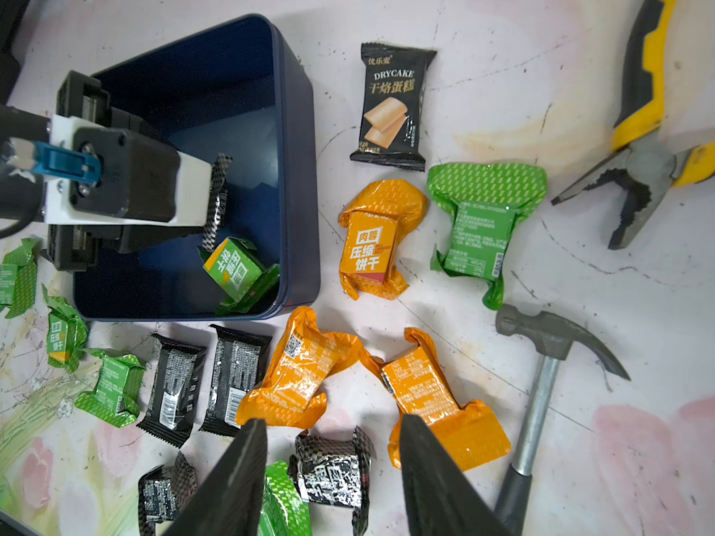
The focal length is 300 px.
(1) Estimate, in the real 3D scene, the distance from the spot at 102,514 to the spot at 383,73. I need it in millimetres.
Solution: 441 millimetres
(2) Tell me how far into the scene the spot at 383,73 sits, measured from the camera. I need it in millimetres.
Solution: 212 millimetres
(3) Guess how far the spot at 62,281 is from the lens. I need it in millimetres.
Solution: 297 millimetres
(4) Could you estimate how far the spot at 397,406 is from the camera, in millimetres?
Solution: 212 millimetres
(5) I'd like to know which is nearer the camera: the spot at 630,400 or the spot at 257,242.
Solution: the spot at 630,400
